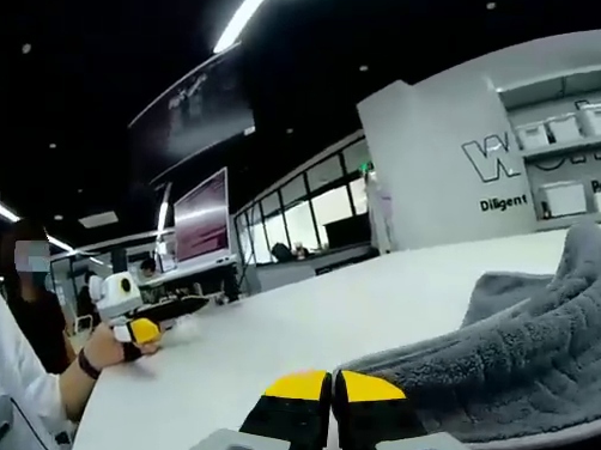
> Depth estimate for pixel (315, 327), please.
Roughly 34.5 centimetres.
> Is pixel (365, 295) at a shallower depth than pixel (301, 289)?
Yes.
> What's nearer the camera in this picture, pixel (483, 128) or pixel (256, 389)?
Pixel (256, 389).
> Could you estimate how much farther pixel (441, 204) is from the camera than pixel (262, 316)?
Roughly 197.8 centimetres.
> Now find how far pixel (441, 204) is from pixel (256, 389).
Roughly 278.3 centimetres.
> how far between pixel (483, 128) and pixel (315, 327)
Roughly 271.9 centimetres.
